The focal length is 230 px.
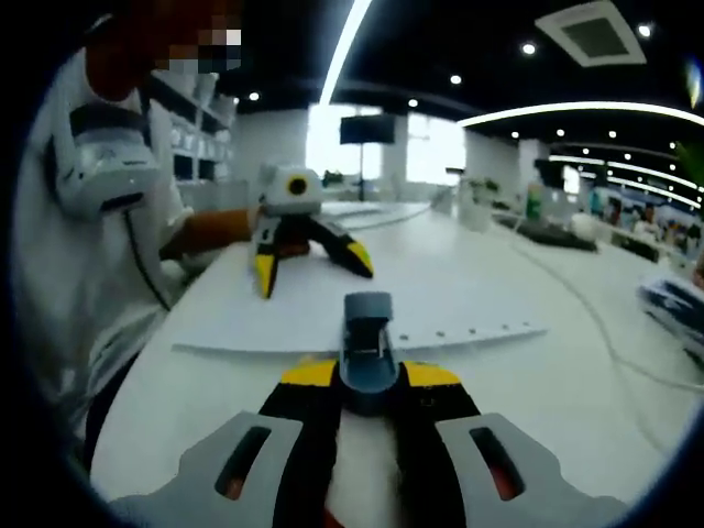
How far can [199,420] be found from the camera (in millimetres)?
75

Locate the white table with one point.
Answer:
(573, 362)

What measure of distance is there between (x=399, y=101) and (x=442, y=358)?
17.255 feet

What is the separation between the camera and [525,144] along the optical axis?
432.7cm

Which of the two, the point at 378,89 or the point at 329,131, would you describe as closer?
the point at 378,89

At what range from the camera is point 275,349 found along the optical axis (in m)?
0.14

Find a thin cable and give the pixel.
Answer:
(595, 318)

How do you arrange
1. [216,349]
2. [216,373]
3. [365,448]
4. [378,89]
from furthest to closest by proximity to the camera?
[378,89], [216,349], [216,373], [365,448]

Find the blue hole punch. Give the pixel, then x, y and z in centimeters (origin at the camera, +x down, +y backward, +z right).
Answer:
(366,347), at (4.8, -11.7, 0.1)

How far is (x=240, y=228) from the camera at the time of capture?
379 mm

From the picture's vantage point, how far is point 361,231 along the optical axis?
51.0 centimetres

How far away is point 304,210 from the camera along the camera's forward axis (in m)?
0.30

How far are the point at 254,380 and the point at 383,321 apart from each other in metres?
0.09

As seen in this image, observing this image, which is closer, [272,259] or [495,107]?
[272,259]

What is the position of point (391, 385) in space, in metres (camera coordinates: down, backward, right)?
(0.057, -0.092, 0.012)

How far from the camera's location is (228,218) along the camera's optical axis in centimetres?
37.7

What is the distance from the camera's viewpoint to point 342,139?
222.6 cm

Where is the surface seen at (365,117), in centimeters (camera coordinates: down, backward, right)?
(-143.8, -211.1, 0.9)

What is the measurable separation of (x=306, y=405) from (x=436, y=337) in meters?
0.12

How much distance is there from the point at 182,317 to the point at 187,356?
0.06 metres
